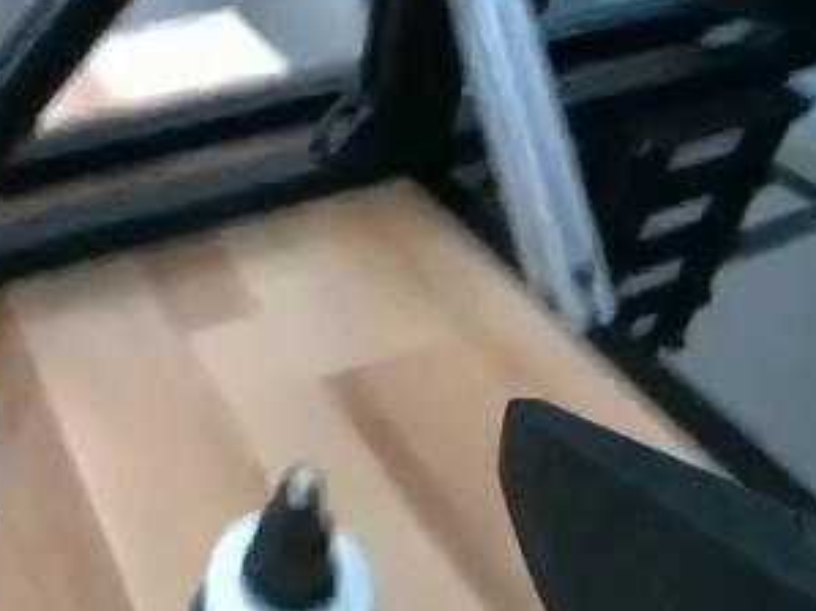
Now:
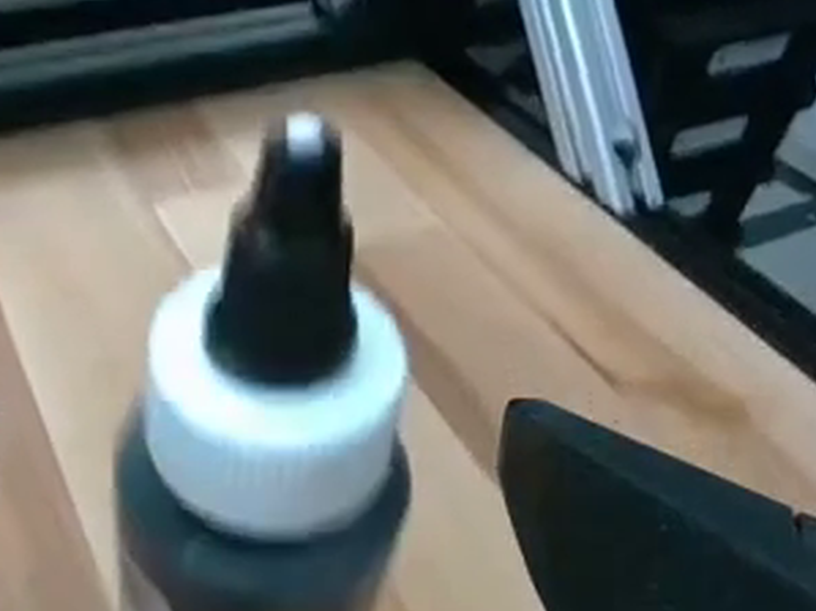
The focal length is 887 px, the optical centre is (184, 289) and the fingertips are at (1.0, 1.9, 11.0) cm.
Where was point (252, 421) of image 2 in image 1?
out of view
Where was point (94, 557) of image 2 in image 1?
out of view
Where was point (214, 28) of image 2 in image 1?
[231, 164]
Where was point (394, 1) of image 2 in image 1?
[384, 129]
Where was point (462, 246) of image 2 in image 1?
[442, 366]
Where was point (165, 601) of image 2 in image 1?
out of view
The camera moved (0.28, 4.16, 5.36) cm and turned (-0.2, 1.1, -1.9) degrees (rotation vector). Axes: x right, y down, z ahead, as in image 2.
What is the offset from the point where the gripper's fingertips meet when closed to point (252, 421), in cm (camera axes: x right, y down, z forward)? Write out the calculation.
Match in image 1: out of view, so can't triangulate
Depth by eye: about 8.0 cm
Right of the camera = (x - centre x) * depth / focal length = (252 - 184) * 8.0 / 887 = 0.6 cm
Down from the camera = (y - centre y) * depth / focal length = (421 - 289) * 8.0 / 887 = 1.2 cm
Offset = (right, down, depth) - fingertips = (0.6, 1.2, 8.0) - (1.0, 1.9, 11.0) = (-0.4, -0.7, -3.0) cm
Between the fingers? maybe
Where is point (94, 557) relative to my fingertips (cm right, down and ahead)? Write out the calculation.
Match in image 1: out of view, so can't triangulate
Depth by eye: about 18.4 cm
Right of the camera = (x - centre x) * depth / focal length = (94 - 184) * 18.4 / 887 = -1.9 cm
Down from the camera = (y - centre y) * depth / focal length = (557 - 289) * 18.4 / 887 = 5.6 cm
Offset = (right, down, depth) - fingertips = (-1.9, 5.6, 18.4) - (1.0, 1.9, 11.0) = (-2.9, 3.7, 7.4) cm
Between the fingers? no
